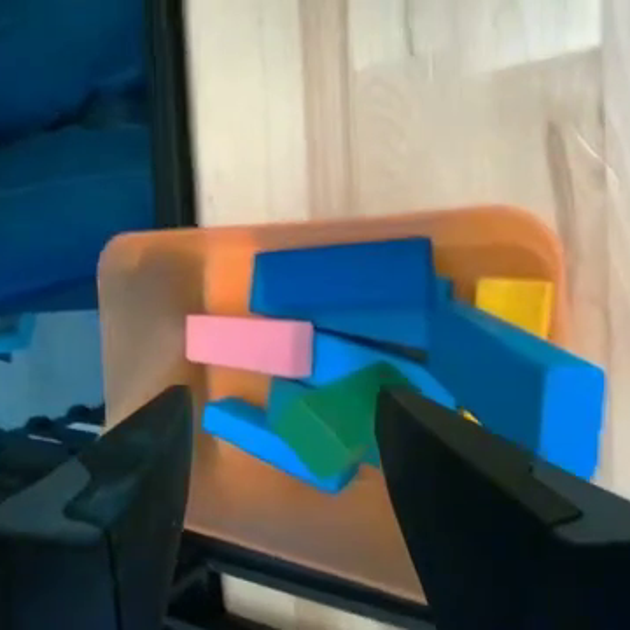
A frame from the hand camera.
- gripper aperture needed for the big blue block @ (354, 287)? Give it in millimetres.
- That'd be about 36 mm.
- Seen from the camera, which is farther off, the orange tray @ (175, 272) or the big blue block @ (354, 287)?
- Farther: the orange tray
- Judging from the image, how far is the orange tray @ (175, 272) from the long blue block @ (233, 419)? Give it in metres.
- I'd say 0.077 m.
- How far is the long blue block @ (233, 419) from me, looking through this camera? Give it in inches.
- That's 10.6 in.
